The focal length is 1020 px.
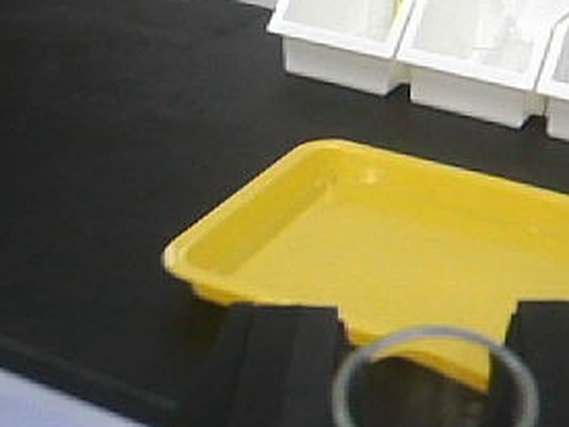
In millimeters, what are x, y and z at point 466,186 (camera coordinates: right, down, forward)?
(158, -22, 877)

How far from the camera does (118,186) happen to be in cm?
91.9

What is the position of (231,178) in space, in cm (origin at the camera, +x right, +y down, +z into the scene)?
(-4.7, -3.2, 94.0)

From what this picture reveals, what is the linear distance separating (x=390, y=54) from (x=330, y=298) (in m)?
0.41

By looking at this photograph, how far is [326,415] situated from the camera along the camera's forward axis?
9.8cm

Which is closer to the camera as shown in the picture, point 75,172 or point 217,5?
point 75,172

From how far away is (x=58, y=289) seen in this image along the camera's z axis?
778 mm

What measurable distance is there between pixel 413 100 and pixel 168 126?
0.891ft

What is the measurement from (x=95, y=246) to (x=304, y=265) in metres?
0.16

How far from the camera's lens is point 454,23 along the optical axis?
1167mm

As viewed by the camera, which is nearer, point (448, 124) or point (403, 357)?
point (403, 357)

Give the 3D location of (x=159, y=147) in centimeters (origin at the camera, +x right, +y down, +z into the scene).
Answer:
(-11.7, -6.4, 99.3)

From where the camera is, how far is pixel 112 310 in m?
0.76

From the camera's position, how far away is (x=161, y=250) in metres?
0.83

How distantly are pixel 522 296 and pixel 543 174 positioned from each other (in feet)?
0.70

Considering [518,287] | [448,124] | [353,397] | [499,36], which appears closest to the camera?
[353,397]

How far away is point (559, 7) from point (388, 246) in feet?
1.69

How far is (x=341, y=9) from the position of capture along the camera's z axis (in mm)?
1247

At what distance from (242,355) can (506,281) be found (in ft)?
2.31

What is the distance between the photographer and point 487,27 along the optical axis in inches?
48.40

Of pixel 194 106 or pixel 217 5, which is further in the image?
pixel 217 5

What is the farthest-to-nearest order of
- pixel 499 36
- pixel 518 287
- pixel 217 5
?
pixel 217 5, pixel 499 36, pixel 518 287

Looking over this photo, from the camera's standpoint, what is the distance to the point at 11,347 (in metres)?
0.72
